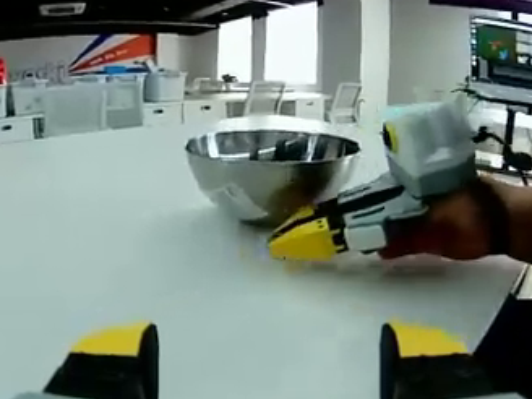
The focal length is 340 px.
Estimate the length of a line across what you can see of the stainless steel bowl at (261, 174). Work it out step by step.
Physical size ≈ 15.5 cm
Edges: (195, 177), (347, 177)
Size in pixels = 347 - 195 = 152 px
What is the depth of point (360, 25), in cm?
421.6
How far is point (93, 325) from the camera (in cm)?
20.2
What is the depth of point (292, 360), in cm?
18.7
